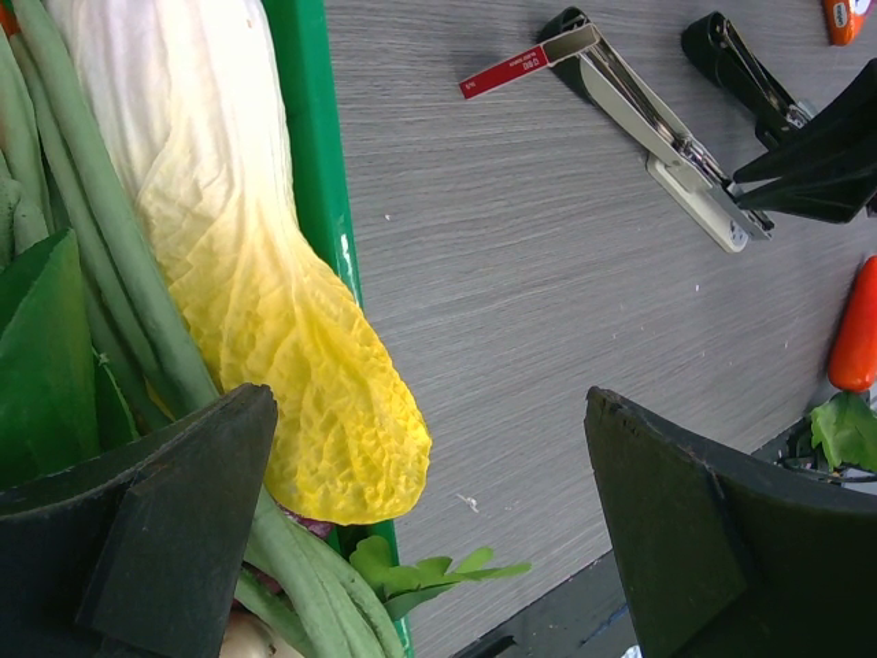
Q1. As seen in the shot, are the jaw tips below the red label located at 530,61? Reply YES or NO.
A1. YES.

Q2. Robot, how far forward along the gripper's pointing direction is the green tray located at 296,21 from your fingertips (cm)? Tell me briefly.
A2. About 13.7 cm.

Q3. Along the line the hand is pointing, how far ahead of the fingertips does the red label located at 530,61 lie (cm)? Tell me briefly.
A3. 19.3 cm.

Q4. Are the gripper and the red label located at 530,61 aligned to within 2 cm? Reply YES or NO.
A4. NO

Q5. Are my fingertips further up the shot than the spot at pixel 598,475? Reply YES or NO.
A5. YES.

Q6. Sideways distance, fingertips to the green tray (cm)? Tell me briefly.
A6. Around 4.9 cm left.

